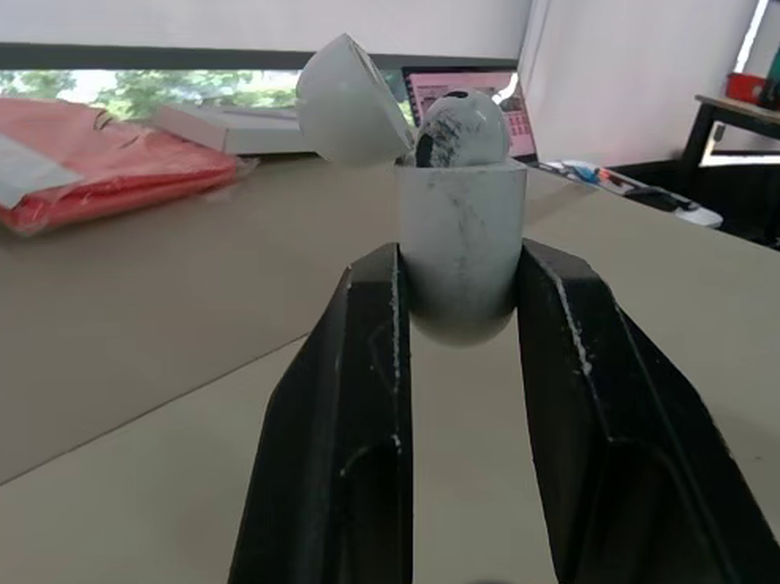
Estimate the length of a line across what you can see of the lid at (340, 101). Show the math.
True size ≈ 2.0 cm
Edge pixels: (312, 56), (379, 164)
Size in pixels = √((379 - 312)² + (164 - 56)²) = 127 px
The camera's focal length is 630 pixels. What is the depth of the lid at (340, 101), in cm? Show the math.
Depth = focal length · true size / size in pixels = 630 · 2.0 / 127 = 9.9 cm
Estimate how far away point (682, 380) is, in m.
0.07
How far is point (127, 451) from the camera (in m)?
0.23
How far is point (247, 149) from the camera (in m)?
0.54
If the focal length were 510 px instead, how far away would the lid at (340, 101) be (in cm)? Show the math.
Depth = focal length · true size / size in pixels = 510 · 2.0 / 127 = 8.0 cm
